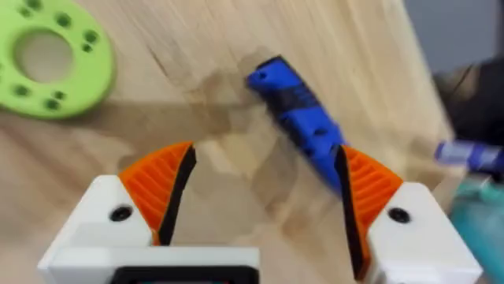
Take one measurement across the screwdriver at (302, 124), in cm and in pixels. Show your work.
Actual span ≈ 4.6 cm
Edges: (289, 136), (324, 108)
Apparent span = √((324 − 289)² + (136 − 108)²) = 45 px
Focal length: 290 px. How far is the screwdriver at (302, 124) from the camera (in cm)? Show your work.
Depth = focal length × actual span / apparent span = 290 × 4.6 / 45 = 29.6 cm
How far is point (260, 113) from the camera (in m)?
0.309
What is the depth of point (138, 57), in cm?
25.3
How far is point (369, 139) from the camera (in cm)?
37.9
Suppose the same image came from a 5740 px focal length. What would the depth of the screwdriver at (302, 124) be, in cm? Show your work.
Depth = focal length × actual span / apparent span = 5740 × 4.6 / 45 = 586.8 cm
